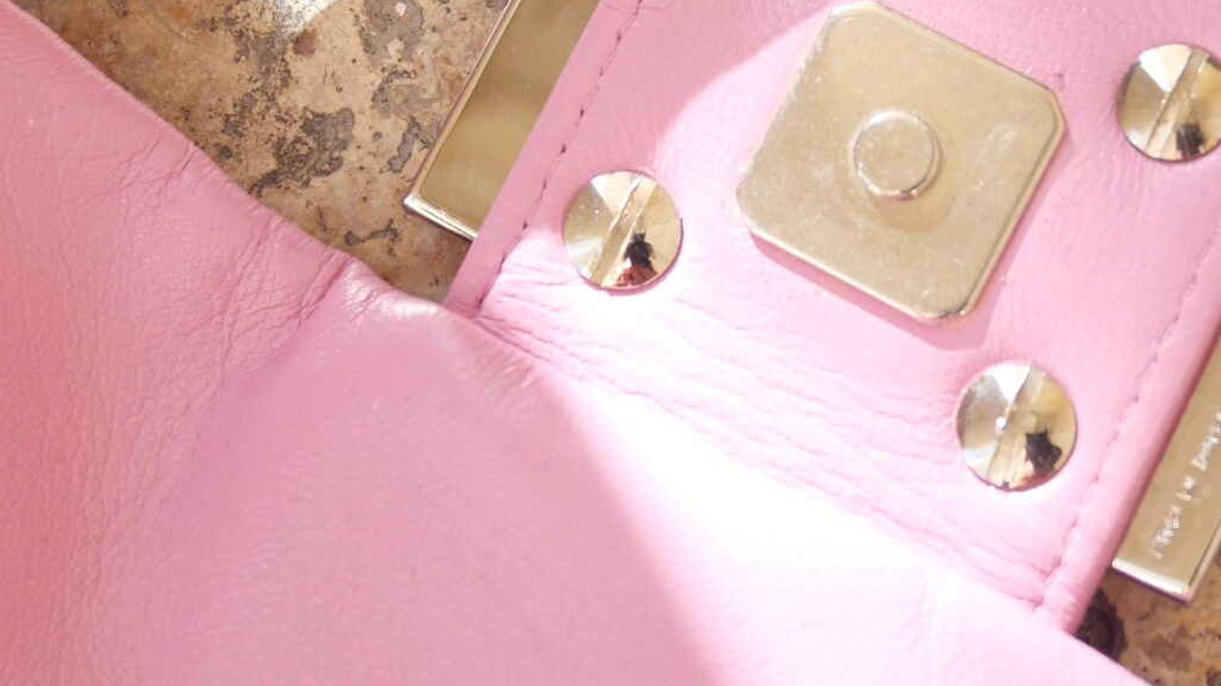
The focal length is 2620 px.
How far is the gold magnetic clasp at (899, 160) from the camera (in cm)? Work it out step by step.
Endpoints: (961, 43), (839, 280)
True span: about 2.1 cm
Span in pixels = sqrt((961 - 839)^2 + (280 - 43)^2) = 267 px
Distance from the camera = focal length * true span / span in pixels = 2620 * 2.1 / 267 = 20.6 cm
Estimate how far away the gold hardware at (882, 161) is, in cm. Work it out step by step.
Endpoints: (961, 44), (840, 281)
True span: about 2.1 cm
Span in pixels = sqrt((961 - 840)^2 + (281 - 44)^2) = 266 px
Distance from the camera = focal length * true span / span in pixels = 2620 * 2.1 / 266 = 20.7 cm
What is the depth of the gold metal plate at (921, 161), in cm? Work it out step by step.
Endpoints: (958, 42), (837, 279)
True span: about 2.1 cm
Span in pixels = sqrt((958 - 837)^2 + (279 - 42)^2) = 266 px
Distance from the camera = focal length * true span / span in pixels = 2620 * 2.1 / 266 = 20.7 cm
